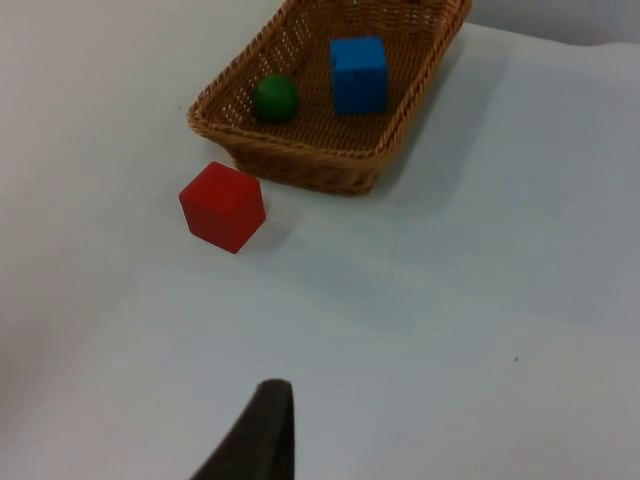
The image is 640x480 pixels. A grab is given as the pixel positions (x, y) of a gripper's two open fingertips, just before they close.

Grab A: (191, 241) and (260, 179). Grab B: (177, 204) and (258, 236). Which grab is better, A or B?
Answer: B

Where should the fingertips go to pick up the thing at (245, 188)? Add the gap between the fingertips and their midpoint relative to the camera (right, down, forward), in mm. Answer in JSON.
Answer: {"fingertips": [[175, 216], [274, 204]], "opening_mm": 84, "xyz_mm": [-79, -40, 517]}

